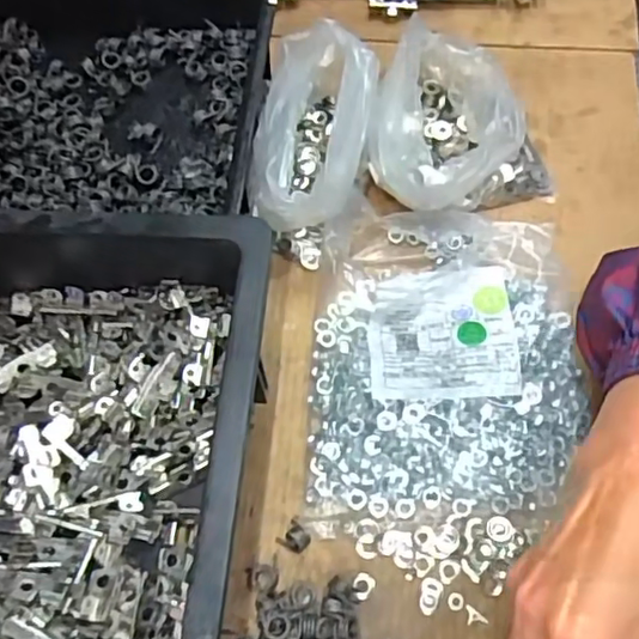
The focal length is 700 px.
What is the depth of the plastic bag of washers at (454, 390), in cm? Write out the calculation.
Opposite edges: (425, 212), (425, 524)
Real size ≈ 21.2 cm
Apparent size = 524 − 212 = 312 px
Distance = focal length × real size ÷ apparent size = 700 × 21.2 ÷ 312 = 47.6 cm
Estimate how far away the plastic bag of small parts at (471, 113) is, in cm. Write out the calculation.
Opposite edges: (415, 15), (415, 209)
Real size ≈ 15.1 cm
Apparent size = 209 − 15 = 194 px
Distance = focal length × real size ÷ apparent size = 700 × 15.1 ÷ 194 = 54.5 cm
